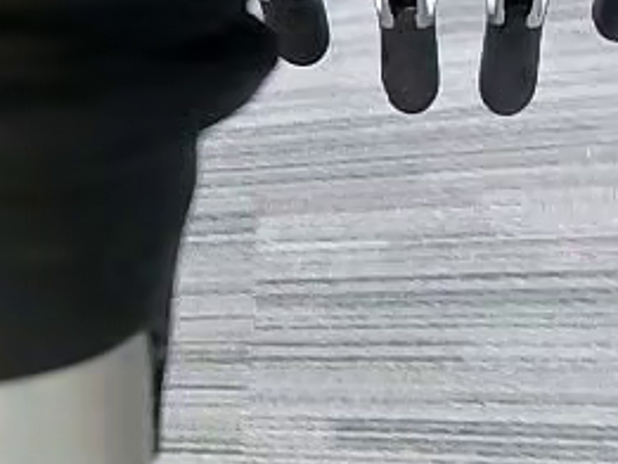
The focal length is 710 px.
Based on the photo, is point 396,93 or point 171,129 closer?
point 171,129

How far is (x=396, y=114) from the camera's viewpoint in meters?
0.654

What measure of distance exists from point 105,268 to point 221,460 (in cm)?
66.6

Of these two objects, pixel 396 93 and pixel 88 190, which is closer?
pixel 88 190

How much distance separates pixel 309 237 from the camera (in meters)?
0.682

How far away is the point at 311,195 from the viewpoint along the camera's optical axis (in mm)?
688

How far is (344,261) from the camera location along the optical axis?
0.660 meters

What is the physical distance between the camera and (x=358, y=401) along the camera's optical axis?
0.636 metres

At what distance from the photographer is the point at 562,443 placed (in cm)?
54.5

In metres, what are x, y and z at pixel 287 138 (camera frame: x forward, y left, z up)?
(0.710, 0.020, 0.092)

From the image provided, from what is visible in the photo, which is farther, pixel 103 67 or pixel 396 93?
pixel 396 93

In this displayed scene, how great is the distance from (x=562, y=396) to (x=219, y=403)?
12.33 inches

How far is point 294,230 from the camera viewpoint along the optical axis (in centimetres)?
69.2

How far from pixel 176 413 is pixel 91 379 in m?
0.687

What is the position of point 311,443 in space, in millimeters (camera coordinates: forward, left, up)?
(653, -6, -177)

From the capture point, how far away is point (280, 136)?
2.349 feet

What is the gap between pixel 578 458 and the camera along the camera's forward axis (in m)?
0.538

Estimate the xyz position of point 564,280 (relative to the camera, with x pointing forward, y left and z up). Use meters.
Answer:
(0.556, -0.202, -0.040)

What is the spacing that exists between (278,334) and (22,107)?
2.101 feet

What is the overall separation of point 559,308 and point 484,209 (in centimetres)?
10.4

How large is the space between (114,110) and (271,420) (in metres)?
0.645
